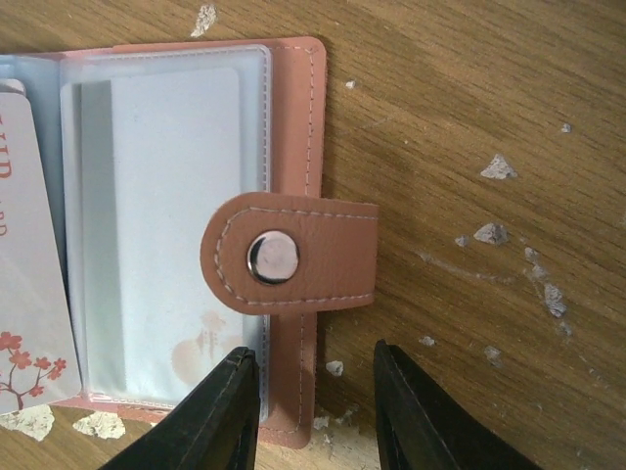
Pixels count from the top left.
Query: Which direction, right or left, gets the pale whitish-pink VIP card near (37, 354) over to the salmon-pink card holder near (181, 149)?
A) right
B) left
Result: A) right
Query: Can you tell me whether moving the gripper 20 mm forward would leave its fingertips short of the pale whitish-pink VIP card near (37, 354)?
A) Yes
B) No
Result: B) No
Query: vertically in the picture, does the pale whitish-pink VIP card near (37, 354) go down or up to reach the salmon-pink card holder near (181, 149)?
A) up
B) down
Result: A) up
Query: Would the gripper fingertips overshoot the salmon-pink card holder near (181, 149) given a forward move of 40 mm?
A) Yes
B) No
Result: A) Yes
